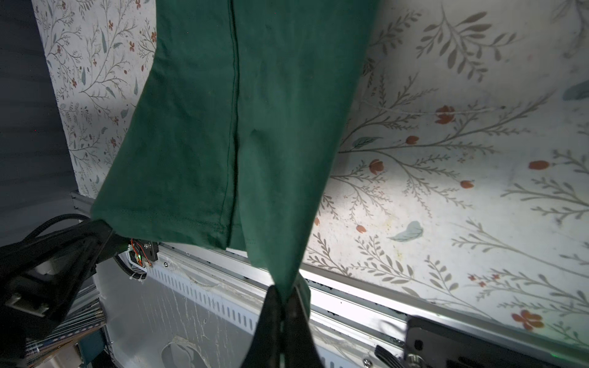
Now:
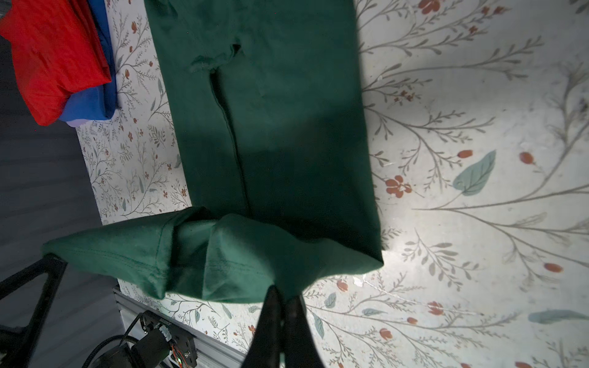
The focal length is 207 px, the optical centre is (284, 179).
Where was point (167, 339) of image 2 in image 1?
[126, 237]
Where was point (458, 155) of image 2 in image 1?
out of view
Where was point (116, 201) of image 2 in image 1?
[74, 73]
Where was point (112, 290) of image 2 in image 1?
[70, 195]
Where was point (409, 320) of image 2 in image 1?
[408, 140]
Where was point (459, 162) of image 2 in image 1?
out of view
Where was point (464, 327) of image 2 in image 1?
[475, 131]
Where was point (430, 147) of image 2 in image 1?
out of view
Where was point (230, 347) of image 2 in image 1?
hidden
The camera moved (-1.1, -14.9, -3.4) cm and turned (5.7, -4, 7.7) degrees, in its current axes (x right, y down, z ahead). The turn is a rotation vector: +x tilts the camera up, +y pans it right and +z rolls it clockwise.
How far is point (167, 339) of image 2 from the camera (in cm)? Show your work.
In image 1: (126, 237)
Lens distortion: small, but non-square pixels can throw off triangulation
Depth ≈ 46.0 cm
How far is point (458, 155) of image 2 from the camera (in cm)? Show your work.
In image 1: out of view, so can't triangulate
Depth ≈ 15.2 cm
